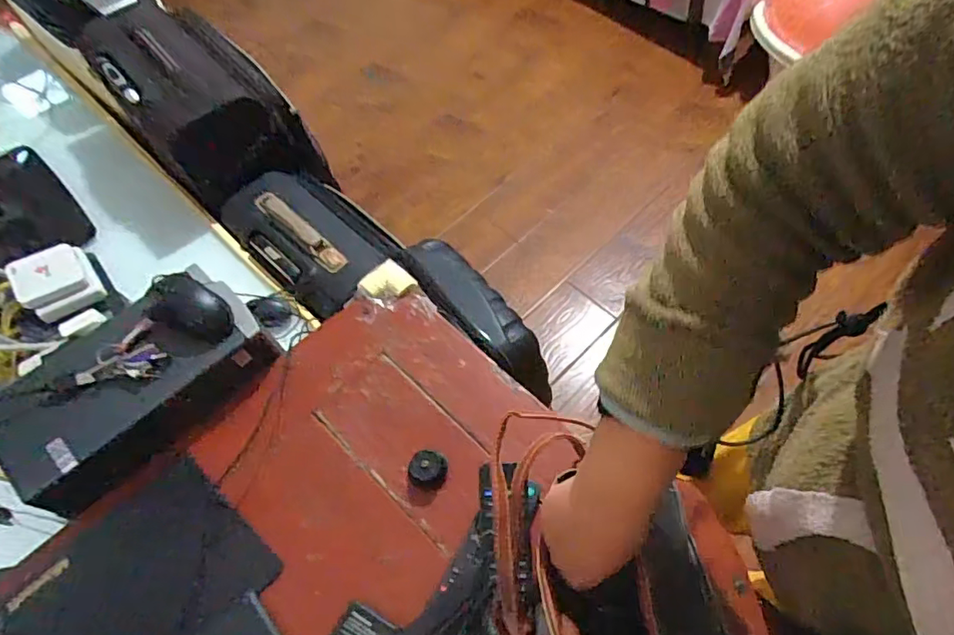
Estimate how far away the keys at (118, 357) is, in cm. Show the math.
Endpoints: (75, 386), (153, 325)
Actual size ≈ 11.0 cm
Size in pixels = √((153 − 75)² + (386 − 325)²) = 99 px
Focal length ≈ 550 px
Depth = focal length × actual size ÷ size in pixels = 550 × 11.0 ÷ 99 = 61.1 cm
